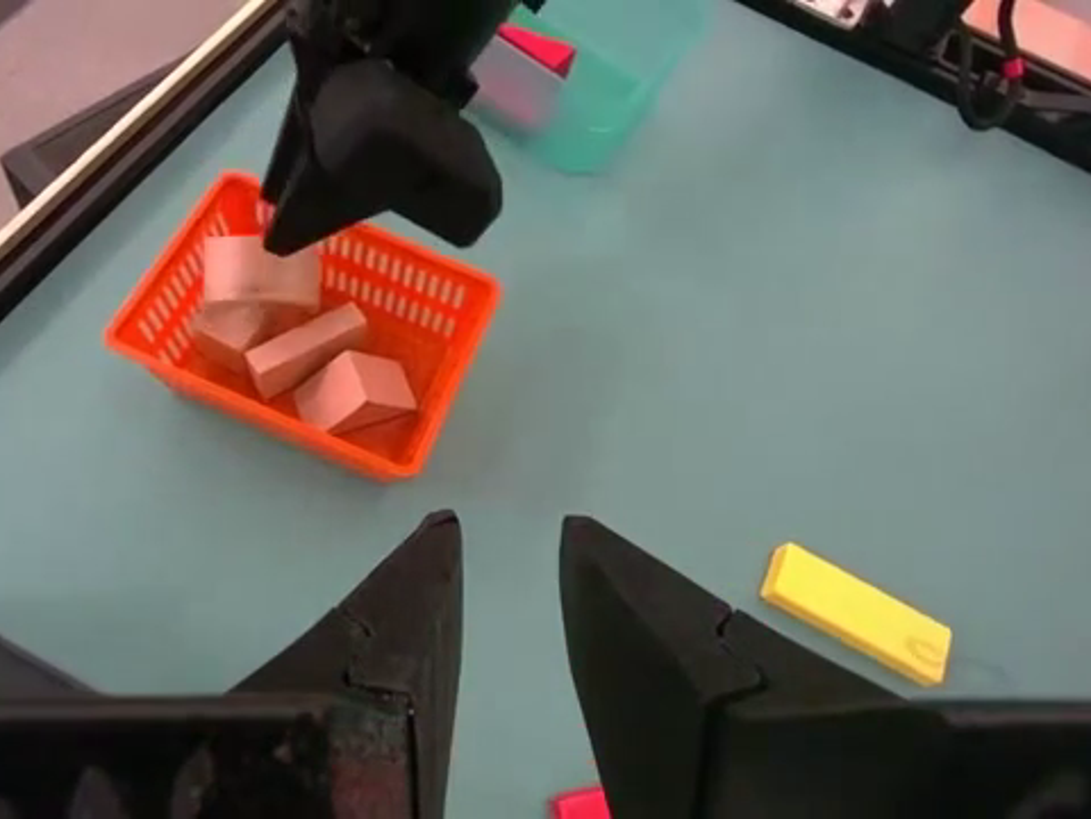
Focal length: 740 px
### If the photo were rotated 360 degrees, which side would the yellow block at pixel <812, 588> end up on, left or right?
Right

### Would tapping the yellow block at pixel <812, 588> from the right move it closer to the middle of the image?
Yes

